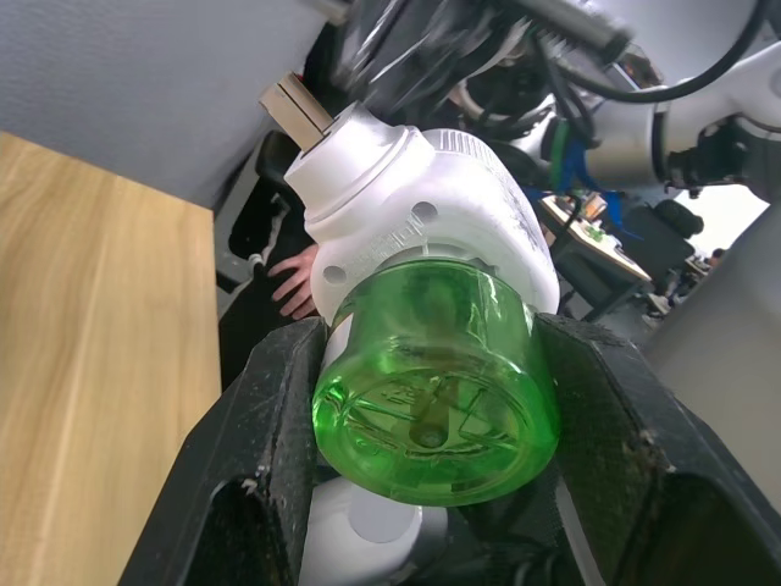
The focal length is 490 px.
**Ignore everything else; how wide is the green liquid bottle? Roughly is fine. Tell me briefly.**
For the green liquid bottle, the width is 4 centimeters.

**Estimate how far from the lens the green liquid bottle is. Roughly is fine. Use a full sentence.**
By my estimate, the green liquid bottle is 8 centimeters from the camera.

